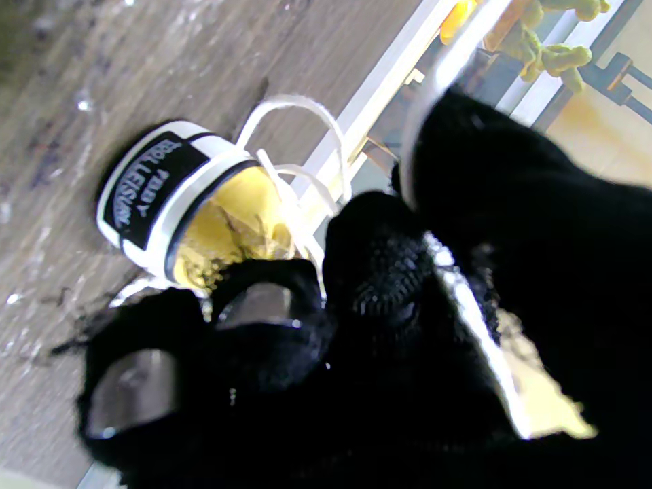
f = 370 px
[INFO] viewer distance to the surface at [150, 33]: 10 centimetres
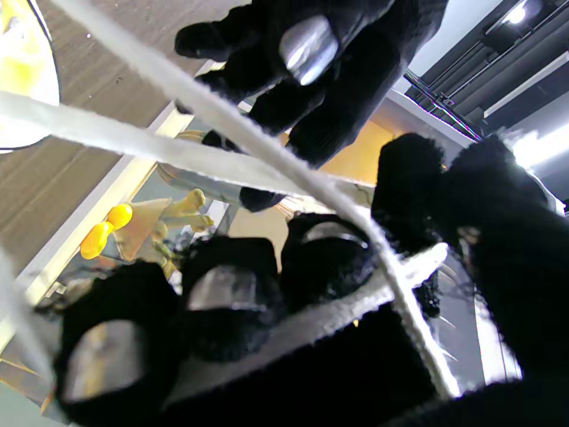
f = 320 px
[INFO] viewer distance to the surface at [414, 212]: 8 centimetres
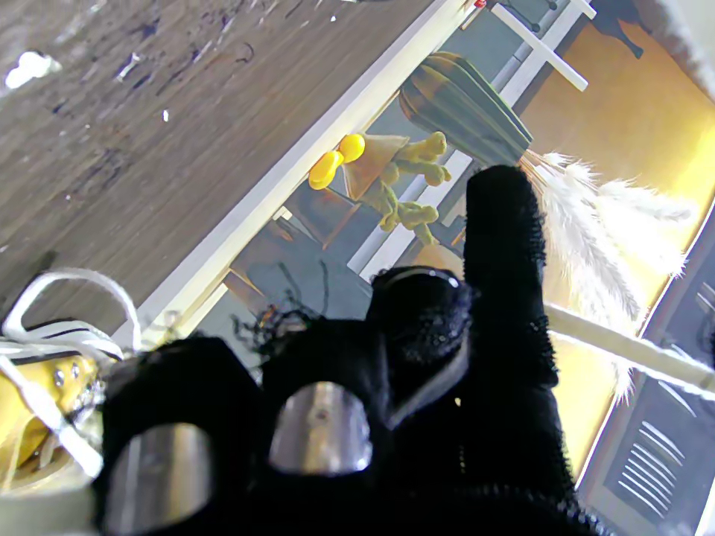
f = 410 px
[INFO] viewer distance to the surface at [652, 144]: 66 centimetres
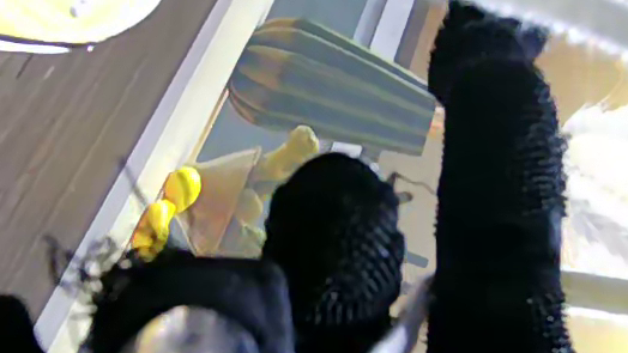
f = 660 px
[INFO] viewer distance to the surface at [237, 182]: 54 centimetres
